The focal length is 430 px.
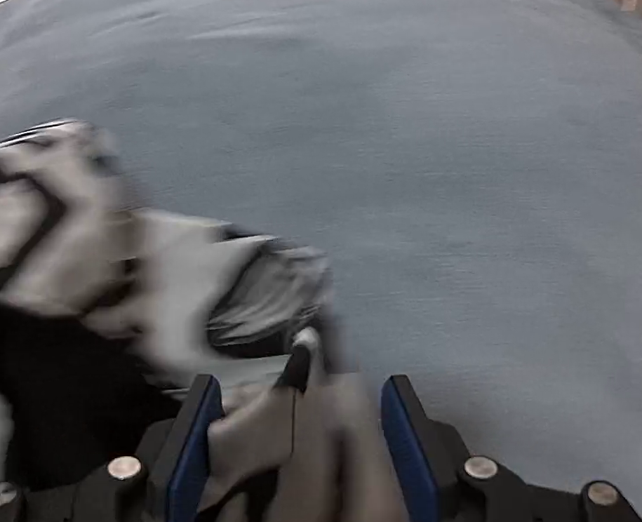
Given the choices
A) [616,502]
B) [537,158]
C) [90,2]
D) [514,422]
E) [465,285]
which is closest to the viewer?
[616,502]

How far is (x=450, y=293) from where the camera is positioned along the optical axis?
185 millimetres

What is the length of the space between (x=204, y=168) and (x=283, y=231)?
68 millimetres

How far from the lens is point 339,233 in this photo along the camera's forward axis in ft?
0.672

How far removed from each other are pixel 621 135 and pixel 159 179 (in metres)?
0.322

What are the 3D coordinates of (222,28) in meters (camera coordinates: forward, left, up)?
(0.343, 0.087, 0.212)

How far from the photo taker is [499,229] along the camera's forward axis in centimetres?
20.6

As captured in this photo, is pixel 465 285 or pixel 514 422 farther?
pixel 465 285

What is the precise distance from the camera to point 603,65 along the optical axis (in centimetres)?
31.4

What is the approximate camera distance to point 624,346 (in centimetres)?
16.5

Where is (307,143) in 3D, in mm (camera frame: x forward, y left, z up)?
(244, 7, 68)

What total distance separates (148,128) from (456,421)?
0.249m

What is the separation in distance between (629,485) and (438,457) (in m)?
0.130

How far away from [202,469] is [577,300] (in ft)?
0.592

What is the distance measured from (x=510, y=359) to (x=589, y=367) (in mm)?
41

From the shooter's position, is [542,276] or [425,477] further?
[542,276]

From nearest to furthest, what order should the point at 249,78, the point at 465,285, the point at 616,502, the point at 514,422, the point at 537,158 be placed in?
the point at 616,502
the point at 514,422
the point at 465,285
the point at 537,158
the point at 249,78

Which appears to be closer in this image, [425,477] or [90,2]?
[425,477]

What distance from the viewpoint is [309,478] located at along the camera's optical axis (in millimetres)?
122

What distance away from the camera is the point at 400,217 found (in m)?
0.211

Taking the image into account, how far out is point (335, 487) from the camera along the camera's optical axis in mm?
126

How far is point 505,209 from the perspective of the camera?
0.214 m

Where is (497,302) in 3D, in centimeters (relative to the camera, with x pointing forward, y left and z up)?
(18.2, -8.0, -1.8)
